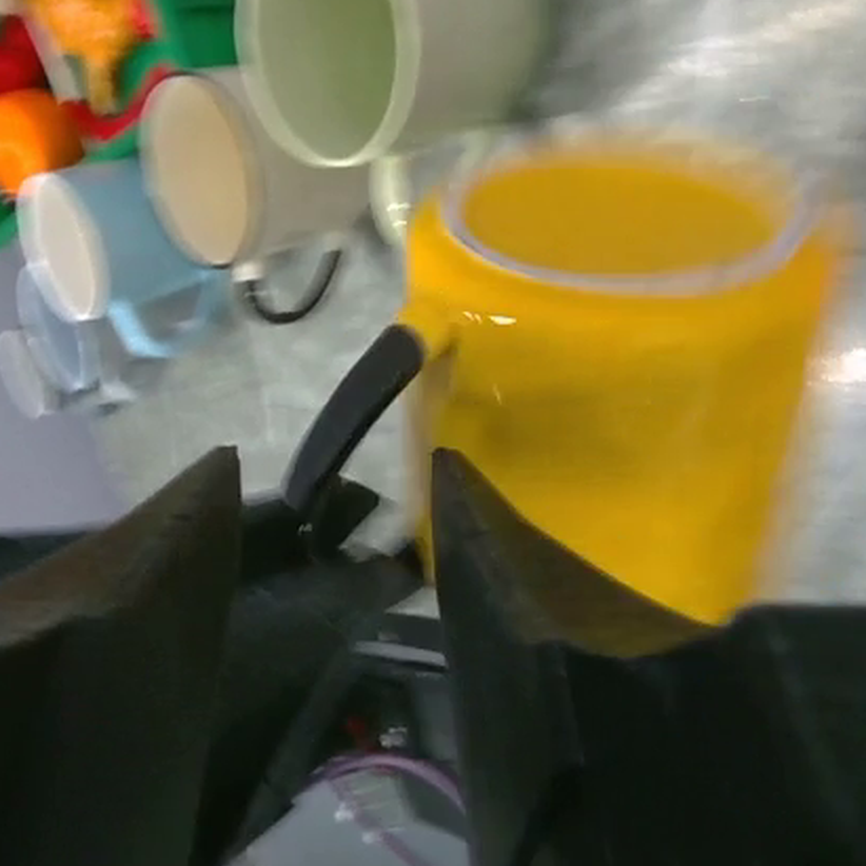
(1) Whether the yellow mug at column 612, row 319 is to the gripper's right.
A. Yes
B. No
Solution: A
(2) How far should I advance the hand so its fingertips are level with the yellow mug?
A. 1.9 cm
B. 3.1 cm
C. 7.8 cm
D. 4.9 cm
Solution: A
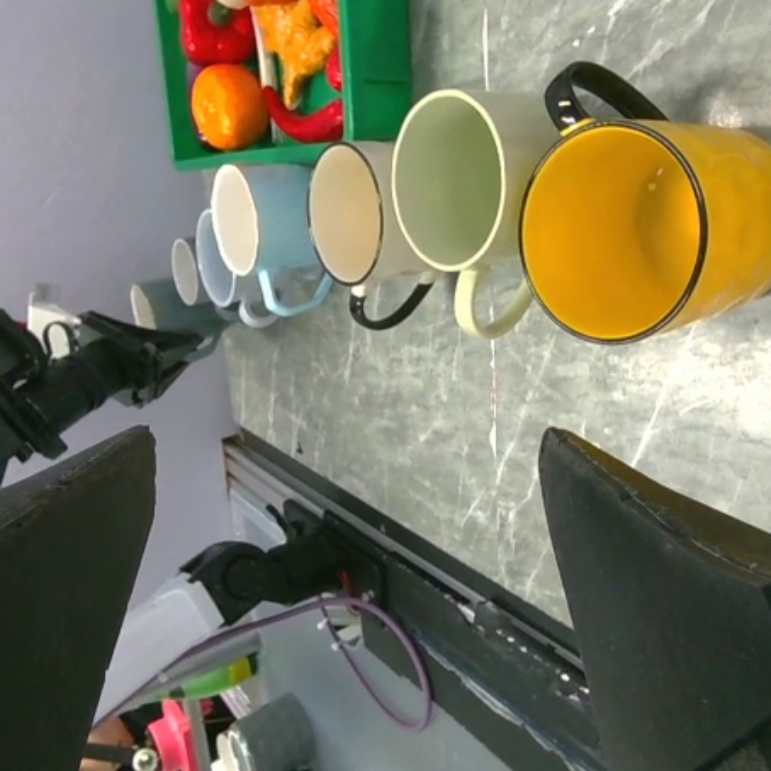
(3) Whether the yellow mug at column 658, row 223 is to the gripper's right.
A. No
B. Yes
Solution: B
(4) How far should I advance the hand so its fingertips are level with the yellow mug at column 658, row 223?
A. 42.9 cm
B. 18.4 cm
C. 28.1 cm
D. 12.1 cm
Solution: B
